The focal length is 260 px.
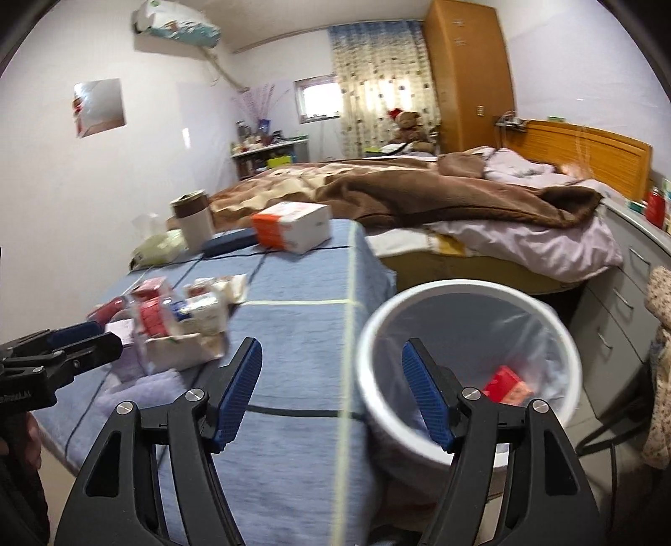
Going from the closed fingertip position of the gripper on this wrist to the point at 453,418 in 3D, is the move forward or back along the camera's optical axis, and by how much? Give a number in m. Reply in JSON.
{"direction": "back", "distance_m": 0.065}

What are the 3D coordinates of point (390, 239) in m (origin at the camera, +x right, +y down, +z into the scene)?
(0.173, -0.111, 0.707)

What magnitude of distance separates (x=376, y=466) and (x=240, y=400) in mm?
165

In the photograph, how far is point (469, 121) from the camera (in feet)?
4.910

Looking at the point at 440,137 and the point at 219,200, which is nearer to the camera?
the point at 219,200

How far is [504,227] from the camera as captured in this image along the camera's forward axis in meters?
0.570

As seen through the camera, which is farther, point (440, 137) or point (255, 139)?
point (255, 139)

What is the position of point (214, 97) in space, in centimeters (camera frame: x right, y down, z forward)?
(-112.8, -179.8, 190.9)

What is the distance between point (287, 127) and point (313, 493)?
118.85 inches

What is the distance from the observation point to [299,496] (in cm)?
13.3

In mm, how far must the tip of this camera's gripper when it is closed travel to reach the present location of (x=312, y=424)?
99

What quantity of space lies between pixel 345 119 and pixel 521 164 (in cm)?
184.6

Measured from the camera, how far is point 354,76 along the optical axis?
203.5 cm

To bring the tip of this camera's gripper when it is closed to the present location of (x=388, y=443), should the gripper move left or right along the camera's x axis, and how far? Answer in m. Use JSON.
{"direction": "right", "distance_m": 0.046}

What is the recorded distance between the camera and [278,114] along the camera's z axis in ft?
7.932

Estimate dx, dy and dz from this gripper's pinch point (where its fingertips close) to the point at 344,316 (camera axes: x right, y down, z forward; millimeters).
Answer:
(17, 6, 166)

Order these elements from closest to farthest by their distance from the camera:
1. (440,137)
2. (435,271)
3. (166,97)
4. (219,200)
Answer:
(435,271) → (219,200) → (166,97) → (440,137)

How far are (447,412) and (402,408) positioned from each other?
0.262 m

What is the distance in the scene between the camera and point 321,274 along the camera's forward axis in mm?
381

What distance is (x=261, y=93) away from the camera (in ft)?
7.489

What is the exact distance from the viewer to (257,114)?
242.2cm

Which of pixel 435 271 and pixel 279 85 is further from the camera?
pixel 279 85

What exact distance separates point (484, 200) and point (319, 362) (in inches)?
25.01

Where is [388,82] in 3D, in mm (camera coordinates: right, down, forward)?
(609, -1993, 2018)

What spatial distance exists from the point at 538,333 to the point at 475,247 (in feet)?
1.440

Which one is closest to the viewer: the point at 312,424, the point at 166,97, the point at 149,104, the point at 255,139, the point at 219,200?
the point at 312,424

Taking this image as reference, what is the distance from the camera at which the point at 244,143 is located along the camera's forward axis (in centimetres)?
236.6
